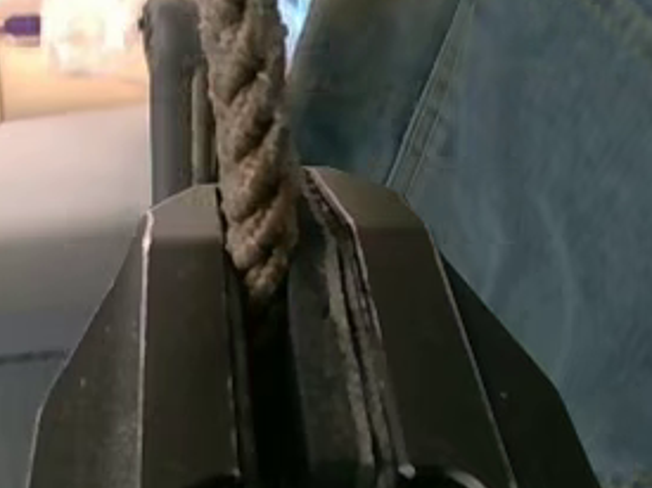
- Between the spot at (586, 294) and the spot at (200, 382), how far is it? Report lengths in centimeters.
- 22.3 centimeters.
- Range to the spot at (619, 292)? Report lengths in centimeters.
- 26.1 centimeters.
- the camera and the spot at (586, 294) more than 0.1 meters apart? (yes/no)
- Yes.
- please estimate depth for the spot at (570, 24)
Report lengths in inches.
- 10.1 inches.
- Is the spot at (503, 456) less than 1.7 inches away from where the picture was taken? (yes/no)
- No.
